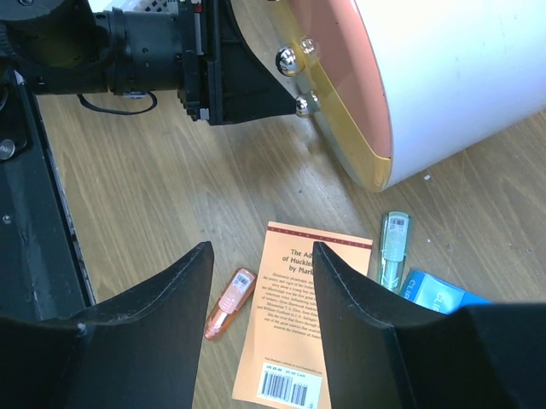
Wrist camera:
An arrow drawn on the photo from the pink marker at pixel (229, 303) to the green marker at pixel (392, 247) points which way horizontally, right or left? right
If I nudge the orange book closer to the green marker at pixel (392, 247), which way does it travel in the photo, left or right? right
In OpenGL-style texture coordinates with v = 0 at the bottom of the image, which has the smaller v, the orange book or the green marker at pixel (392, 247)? the orange book
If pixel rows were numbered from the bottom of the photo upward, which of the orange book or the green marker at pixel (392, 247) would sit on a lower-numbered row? the orange book
